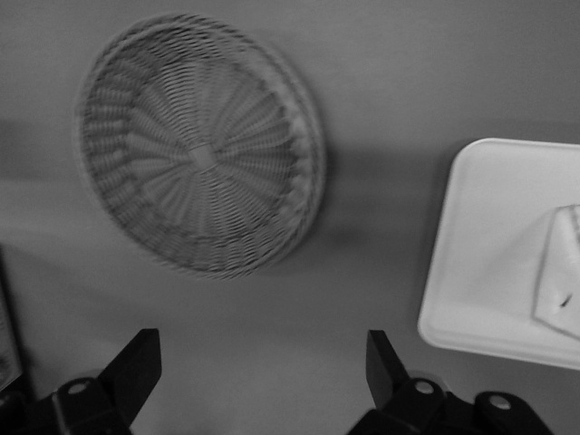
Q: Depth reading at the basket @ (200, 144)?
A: Around 42.5cm
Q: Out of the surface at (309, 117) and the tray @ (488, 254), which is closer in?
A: The surface at (309, 117)
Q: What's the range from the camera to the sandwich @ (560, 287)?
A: Around 40.0cm
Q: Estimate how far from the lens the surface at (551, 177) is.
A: Around 36.9cm
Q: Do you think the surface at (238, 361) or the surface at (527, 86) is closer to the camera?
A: The surface at (527, 86)
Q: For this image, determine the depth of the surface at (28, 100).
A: Around 46.4cm
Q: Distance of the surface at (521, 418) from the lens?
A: Around 9.0cm
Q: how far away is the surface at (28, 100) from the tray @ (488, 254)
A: Around 61.5cm
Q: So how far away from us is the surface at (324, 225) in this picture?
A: Around 43.9cm
